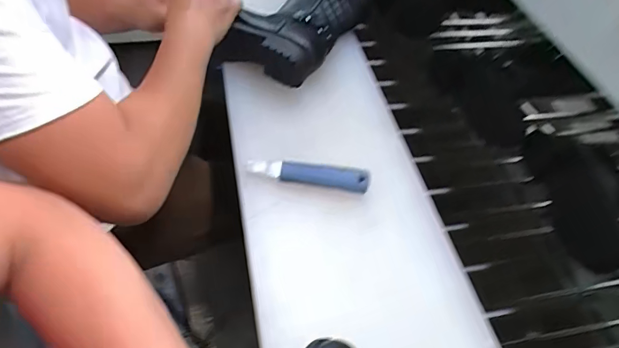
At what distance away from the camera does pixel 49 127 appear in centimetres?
35.5

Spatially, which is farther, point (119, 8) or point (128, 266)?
point (119, 8)

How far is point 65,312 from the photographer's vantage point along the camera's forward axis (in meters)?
0.301

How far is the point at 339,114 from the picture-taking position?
684 mm

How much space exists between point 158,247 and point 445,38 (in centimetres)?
94.4

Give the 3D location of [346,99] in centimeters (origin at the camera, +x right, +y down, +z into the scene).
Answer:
(6.0, -12.1, 68.7)

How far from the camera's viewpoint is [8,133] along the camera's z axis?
1.128 feet

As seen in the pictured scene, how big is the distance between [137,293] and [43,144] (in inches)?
6.14

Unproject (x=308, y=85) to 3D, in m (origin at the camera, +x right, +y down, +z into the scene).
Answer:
(-0.002, -0.134, 0.638)

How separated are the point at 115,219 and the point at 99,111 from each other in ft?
0.372

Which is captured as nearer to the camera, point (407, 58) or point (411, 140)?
point (411, 140)

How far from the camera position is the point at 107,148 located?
372mm

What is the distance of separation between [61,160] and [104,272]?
0.119 metres

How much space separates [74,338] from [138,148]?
162mm

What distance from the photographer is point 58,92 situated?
0.354 m

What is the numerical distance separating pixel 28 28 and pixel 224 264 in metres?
1.069

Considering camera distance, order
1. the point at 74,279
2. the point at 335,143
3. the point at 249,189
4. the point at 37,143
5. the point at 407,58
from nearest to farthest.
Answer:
the point at 74,279 < the point at 37,143 < the point at 249,189 < the point at 335,143 < the point at 407,58

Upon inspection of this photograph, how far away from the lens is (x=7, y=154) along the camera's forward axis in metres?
0.371

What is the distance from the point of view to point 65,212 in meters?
0.341

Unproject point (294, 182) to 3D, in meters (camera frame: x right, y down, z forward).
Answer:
(-0.019, 0.011, 0.538)

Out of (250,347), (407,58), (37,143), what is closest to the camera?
(37,143)

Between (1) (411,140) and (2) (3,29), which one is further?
(1) (411,140)

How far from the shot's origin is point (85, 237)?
1.079 feet
